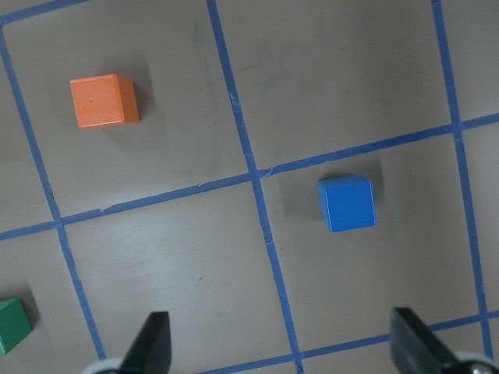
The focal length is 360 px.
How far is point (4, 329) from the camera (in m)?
0.422
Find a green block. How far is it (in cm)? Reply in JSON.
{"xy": [14, 325], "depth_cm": 44.0}
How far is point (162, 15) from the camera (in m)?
0.400
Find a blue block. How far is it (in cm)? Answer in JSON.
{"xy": [345, 196], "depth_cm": 37.7}
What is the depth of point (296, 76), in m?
0.407
